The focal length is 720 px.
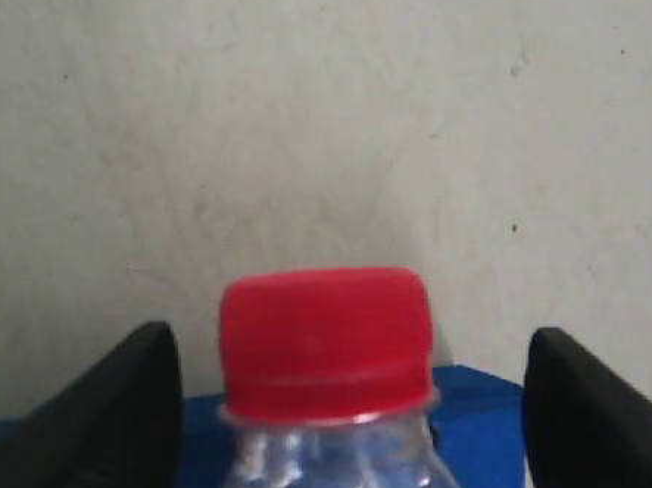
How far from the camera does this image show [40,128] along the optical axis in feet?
0.487

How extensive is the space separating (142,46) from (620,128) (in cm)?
18.1

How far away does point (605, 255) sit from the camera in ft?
0.819

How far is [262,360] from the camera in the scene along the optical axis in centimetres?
9.5

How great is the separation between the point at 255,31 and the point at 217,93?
21 millimetres

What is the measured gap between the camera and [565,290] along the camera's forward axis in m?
0.236

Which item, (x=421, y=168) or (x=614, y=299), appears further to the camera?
(x=614, y=299)

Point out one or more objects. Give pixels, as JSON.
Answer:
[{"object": "blue binder", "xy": [482, 404]}, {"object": "water bottle", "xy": [323, 347]}]

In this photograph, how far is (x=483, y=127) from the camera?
0.222 m

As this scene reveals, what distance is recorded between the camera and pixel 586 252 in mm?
244

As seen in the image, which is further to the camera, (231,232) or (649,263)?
(649,263)

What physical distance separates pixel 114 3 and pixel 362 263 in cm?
8.7

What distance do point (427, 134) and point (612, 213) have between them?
0.291ft

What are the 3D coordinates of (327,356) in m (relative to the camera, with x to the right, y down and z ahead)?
(0.000, 0.014, 0.093)

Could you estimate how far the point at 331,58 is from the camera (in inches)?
7.54

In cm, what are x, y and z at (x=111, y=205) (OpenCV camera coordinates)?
(-4.5, -0.8, 15.5)

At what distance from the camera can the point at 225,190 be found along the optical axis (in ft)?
0.558

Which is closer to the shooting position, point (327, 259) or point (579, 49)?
point (327, 259)
